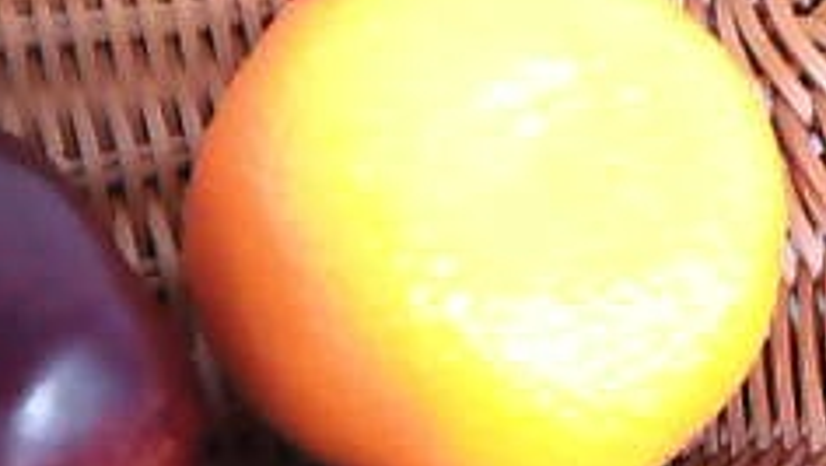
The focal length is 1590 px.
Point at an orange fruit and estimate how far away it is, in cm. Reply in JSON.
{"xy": [484, 211], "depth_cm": 18.4}
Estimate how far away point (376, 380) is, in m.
0.185
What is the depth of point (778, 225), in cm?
19.6
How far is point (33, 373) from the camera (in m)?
0.169
